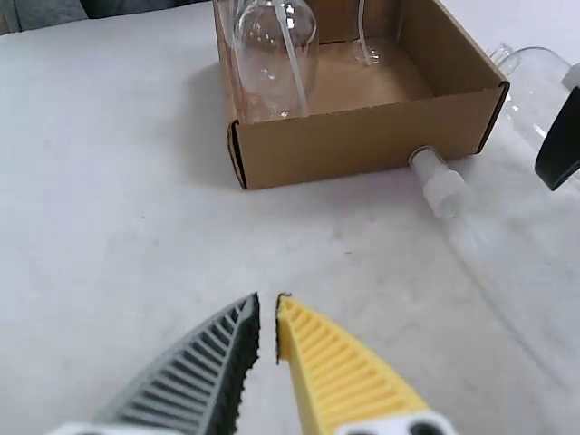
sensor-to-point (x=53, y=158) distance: 29 cm
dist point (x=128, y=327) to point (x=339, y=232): 12 cm
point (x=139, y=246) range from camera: 24 cm
